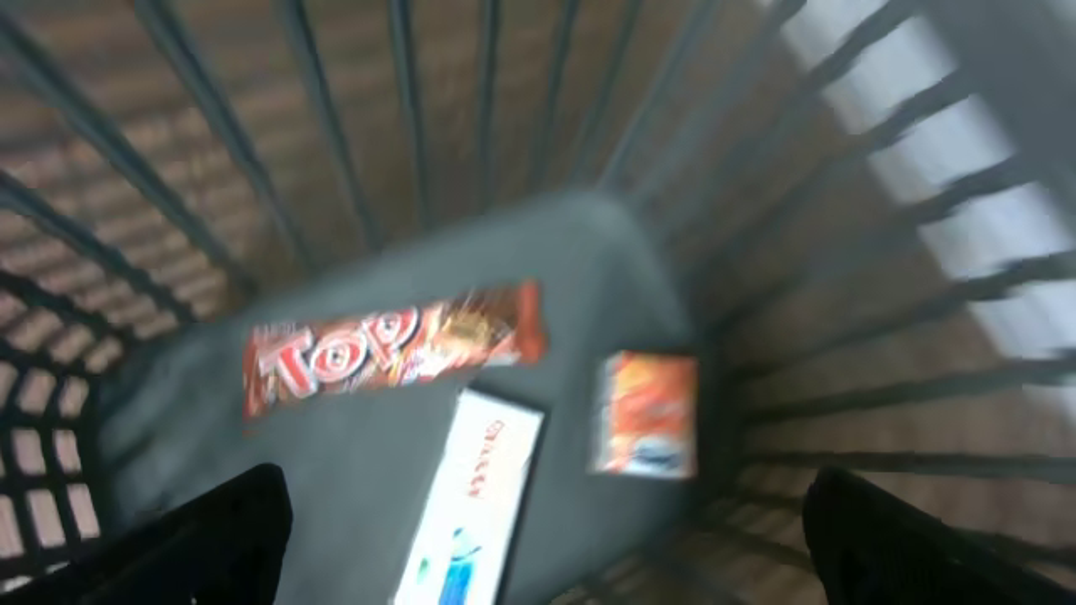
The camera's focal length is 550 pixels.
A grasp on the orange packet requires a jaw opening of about 6 cm.
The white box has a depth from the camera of 31 cm.
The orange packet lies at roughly 33 cm from the camera.
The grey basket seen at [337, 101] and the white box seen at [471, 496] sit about 22 cm from each other.
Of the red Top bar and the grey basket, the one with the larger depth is the red Top bar.
